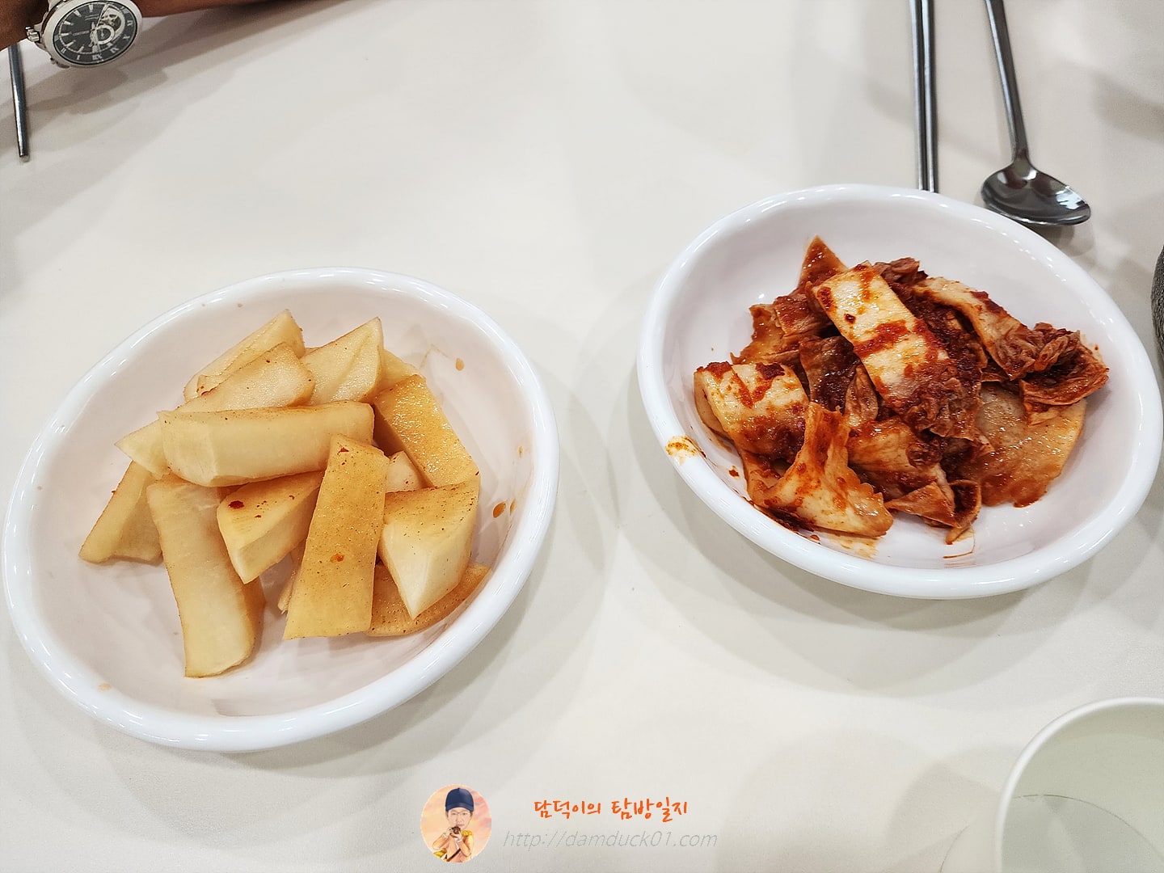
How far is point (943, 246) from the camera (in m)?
0.236
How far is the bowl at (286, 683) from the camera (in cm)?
24.3
